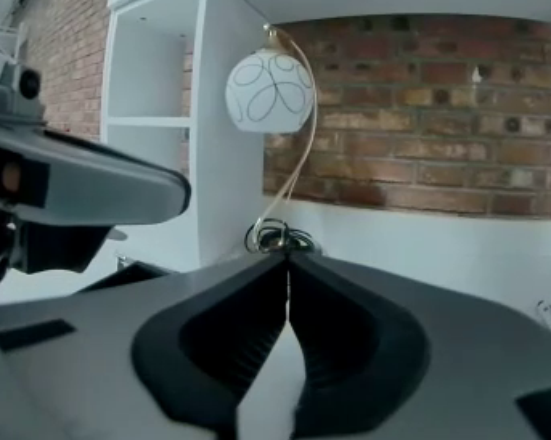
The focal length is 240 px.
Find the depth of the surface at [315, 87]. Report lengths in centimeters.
51.2

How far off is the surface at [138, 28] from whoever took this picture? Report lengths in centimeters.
39.3

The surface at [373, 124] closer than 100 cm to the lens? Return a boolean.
True

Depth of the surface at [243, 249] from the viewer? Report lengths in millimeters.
504

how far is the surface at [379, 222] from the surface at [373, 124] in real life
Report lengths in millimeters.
220

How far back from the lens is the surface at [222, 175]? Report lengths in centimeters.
41.8

